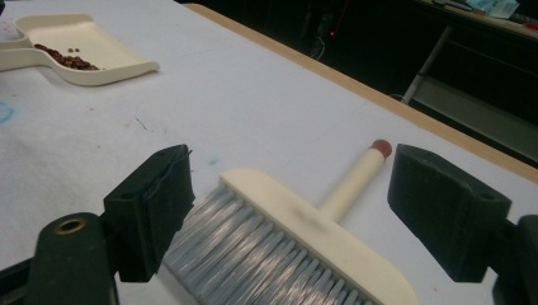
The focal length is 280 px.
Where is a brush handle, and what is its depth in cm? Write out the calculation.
Pixel: (343, 197)
Opposite edges: (348, 172), (365, 186)
Span in pixels = sqrt((365 - 348)^2 + (186 - 172)^2) = 22 px
Physical span: about 1.9 cm
Distance from the camera = focal length * physical span / span in pixels = 280 * 1.9 / 22 = 24.2 cm
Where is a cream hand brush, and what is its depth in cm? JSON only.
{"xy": [262, 250], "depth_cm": 18.1}
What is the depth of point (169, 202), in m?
0.08
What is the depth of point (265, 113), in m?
0.33
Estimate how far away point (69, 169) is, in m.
0.22
